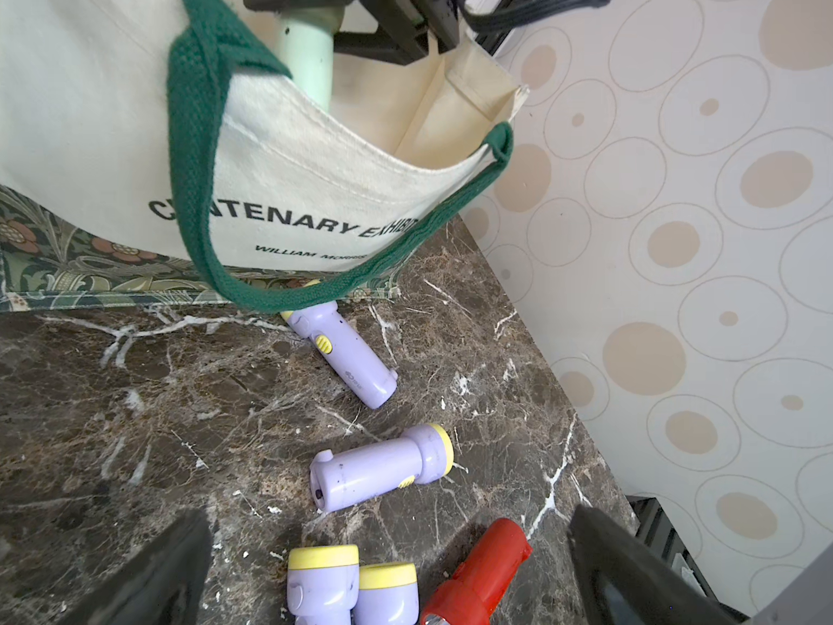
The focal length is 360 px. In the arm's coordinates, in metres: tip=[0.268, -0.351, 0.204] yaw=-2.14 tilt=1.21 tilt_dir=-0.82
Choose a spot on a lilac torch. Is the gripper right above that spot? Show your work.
Lilac torch: pixel (352, 476)
Spot straight below the gripper: (214, 586)
Gap right in the image ≈ 0.070 m
Gap up in the image ≈ 0.063 m
Image right, in the arm's axes = (cos(yaw), sin(yaw)) = (cos(-2.14), sin(-2.14)) = (-0.539, -0.842)
Image up, in the arm's axes = (-sin(yaw), cos(yaw)) = (0.842, -0.539)
Move = gap right × image right + gap up × image up = 0.070 × (-0.539, -0.842) + 0.063 × (0.842, -0.539) = (0.015, -0.093) m
New position = tip + move = (0.268, -0.351) + (0.015, -0.093) = (0.283, -0.444) m
Distance to move = √(0.015² + (-0.093)²) = 0.094 m
Lined up (within 0.02 m)? 0.094 ≥ 0.02, so no
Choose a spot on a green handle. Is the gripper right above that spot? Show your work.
Green handle: pixel (215, 48)
Spot straight below the gripper: (214, 586)
Gap right in the image ≈ -0.081 m
Gap up in the image ≈ 0.110 m
Image right, in the arm's axes = (cos(yaw), sin(yaw)) = (cos(-2.14), sin(-2.14)) = (-0.539, -0.842)
Image up, in the arm's axes = (-sin(yaw), cos(yaw)) = (0.842, -0.539)
Move = gap right × image right + gap up × image up = -0.081 × (-0.539, -0.842) + 0.110 × (0.842, -0.539) = (0.136, 0.009) m
New position = tip + move = (0.268, -0.351) + (0.136, 0.009) = (0.404, -0.342) m
Distance to move = √(0.136² + 0.009²) = 0.136 m
Lined up (within 0.02 m)? 0.136 ≥ 0.02, so no
